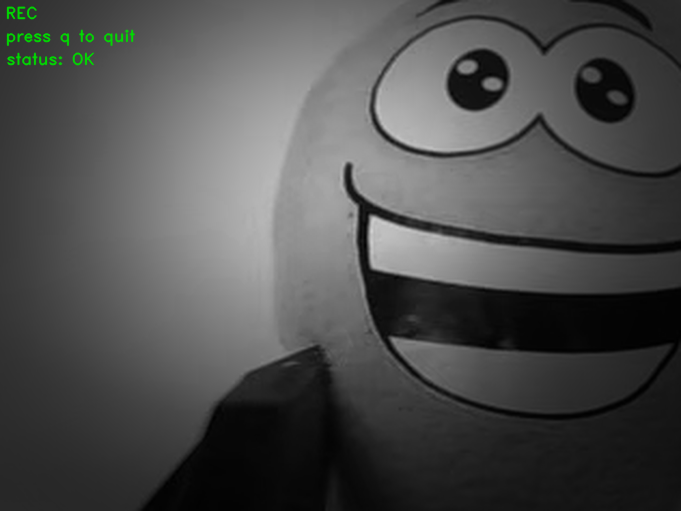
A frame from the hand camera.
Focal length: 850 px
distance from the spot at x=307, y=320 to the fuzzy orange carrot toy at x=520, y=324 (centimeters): 2.5
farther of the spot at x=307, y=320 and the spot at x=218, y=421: spot at x=307, y=320
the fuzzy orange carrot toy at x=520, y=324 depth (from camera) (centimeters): 8.8
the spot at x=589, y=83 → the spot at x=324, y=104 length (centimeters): 3.2
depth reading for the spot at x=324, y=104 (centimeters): 10.7
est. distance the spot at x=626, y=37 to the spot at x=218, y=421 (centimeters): 6.5
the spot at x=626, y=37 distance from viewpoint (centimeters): 10.0
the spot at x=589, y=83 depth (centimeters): 9.6
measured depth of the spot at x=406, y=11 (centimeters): 11.1
